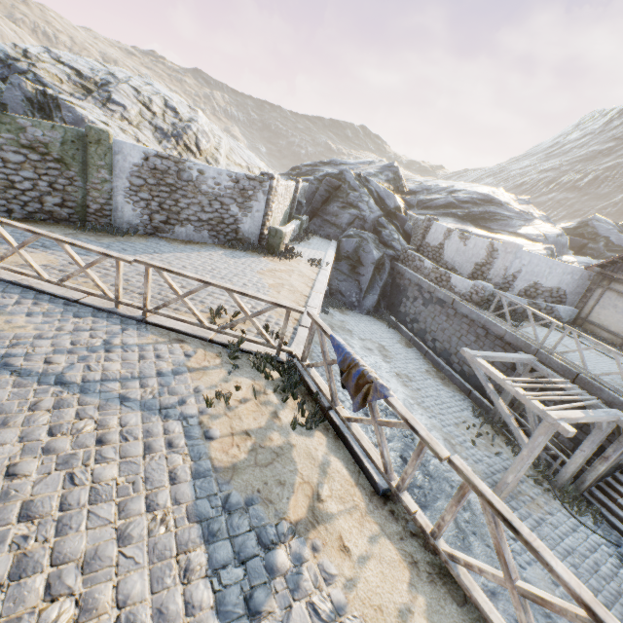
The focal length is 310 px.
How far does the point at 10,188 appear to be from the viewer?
953 cm

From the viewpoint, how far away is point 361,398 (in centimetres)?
449

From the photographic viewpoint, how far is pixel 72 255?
620 centimetres

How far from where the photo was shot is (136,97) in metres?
17.2

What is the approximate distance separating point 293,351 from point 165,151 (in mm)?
14813

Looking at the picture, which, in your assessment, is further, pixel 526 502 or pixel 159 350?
pixel 526 502

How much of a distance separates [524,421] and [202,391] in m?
11.5

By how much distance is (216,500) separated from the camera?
353 centimetres

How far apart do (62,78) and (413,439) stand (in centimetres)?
2226

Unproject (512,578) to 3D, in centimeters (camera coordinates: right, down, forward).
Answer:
(184, 244, 285)

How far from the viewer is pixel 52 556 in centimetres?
273

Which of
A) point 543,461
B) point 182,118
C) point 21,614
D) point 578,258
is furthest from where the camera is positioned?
point 578,258

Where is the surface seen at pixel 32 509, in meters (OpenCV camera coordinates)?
(-2.69, 1.91, 3.01)

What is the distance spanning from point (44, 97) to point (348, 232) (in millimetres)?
15434

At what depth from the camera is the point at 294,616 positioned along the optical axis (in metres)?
2.79

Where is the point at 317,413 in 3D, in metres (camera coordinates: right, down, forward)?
(0.10, 1.67, 5.11)

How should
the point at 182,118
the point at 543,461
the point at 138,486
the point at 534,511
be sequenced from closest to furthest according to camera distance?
the point at 138,486 < the point at 534,511 < the point at 543,461 < the point at 182,118

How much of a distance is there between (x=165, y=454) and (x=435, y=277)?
16281mm

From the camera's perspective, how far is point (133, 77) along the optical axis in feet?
65.7

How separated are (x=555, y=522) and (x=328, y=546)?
9082 mm

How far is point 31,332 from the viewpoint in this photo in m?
5.27

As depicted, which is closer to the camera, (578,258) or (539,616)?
(539,616)

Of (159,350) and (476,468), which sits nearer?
(159,350)
